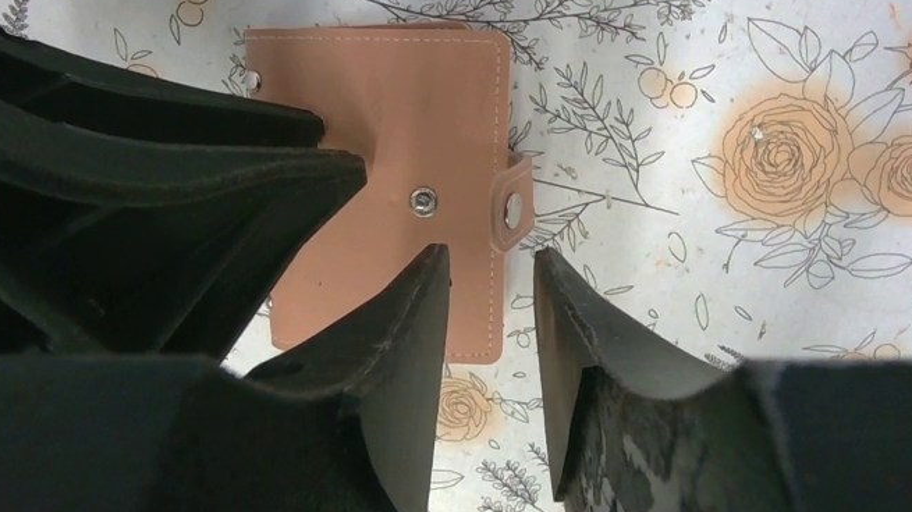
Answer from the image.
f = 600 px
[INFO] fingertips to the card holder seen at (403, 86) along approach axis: 6 centimetres
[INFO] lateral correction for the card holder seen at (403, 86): left
